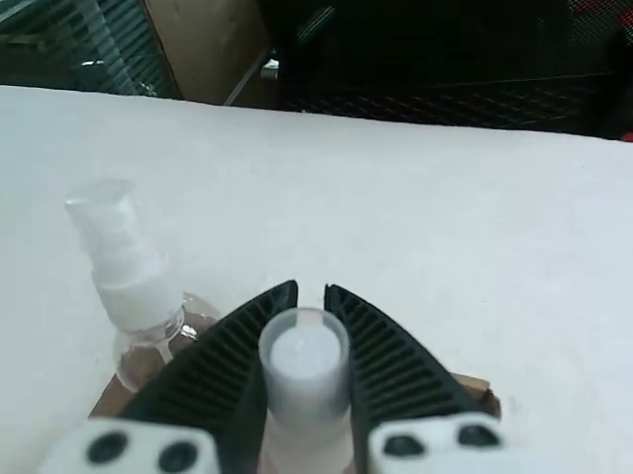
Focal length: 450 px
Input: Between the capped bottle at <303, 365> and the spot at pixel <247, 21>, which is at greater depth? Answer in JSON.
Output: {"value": "spot at pixel <247, 21>"}
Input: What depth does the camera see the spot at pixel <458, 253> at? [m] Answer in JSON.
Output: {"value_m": 0.285}
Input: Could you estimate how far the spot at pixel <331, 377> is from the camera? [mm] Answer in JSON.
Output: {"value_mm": 106}
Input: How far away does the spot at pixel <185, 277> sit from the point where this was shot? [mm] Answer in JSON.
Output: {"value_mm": 296}
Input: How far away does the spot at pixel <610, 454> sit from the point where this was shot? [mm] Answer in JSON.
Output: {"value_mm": 204}
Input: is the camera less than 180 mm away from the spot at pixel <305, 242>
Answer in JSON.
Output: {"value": false}
